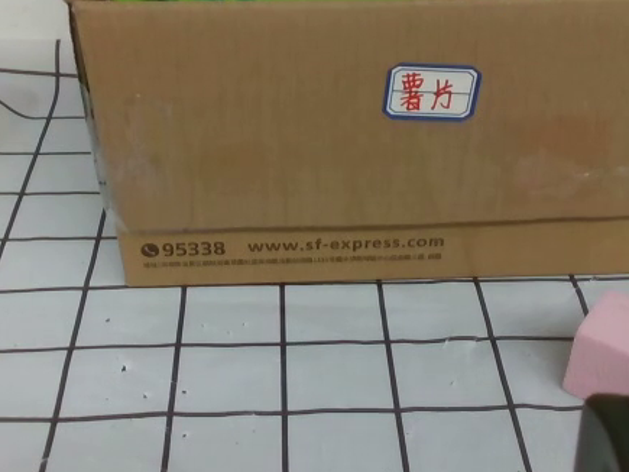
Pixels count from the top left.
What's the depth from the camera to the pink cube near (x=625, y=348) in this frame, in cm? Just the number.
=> 35.7
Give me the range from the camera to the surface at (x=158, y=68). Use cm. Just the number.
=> 35.1
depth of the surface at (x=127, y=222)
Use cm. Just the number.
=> 40.5
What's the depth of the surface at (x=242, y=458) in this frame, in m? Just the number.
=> 0.357
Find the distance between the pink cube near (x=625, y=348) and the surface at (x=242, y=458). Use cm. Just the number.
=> 16.2
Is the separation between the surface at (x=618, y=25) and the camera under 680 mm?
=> yep
